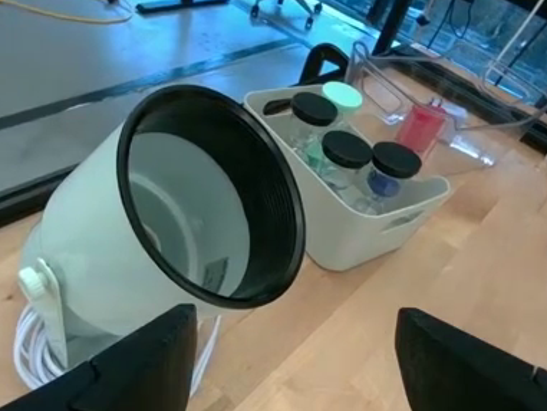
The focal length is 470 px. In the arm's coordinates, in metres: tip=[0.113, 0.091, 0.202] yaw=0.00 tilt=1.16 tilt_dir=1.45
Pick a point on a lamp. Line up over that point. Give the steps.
Lamp: pixel (168, 230)
Where the gripper would land: below the image
Error right in the image ≈ -0.032 m
Error up in the image ≈ 0.159 m
Image right, in the arm's axes = (cos(yaw), sin(yaw)) = (cos(0.00), sin(0.00)) = (1.000, 0.000)
Image up, in the arm's axes = (-sin(yaw), cos(yaw)) = (0.000, 1.000)
Move = error right × image right + error up × image up = -0.032 × (1.000, 0.000) + 0.159 × (0.000, 1.000) = (-0.032, 0.159) m
Target = tip + move = (0.113, 0.091) + (-0.032, 0.159) = (0.081, 0.250) m
Length of the move = √((-0.032)² + 0.159²) = 0.162 m
Lined up before moving (within 0.02 m)? 0.162 ≥ 0.02, so no
